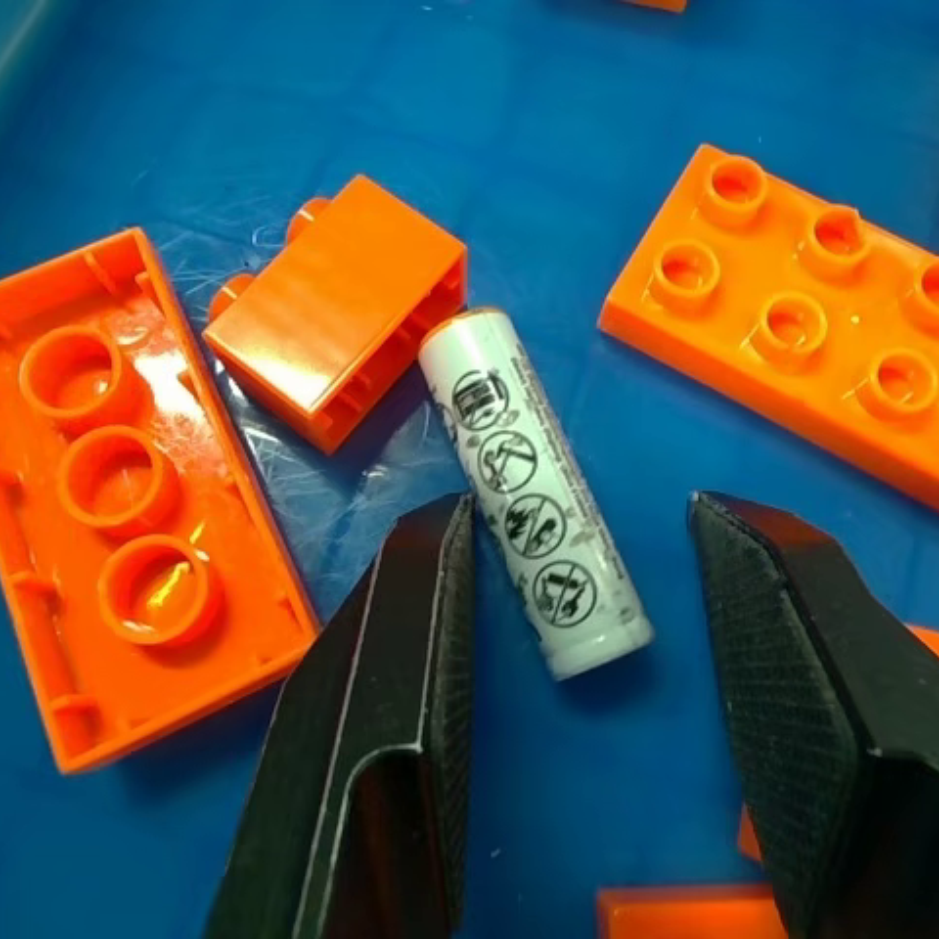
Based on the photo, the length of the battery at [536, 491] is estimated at 4.7 cm.
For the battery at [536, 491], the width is 1.3 cm.
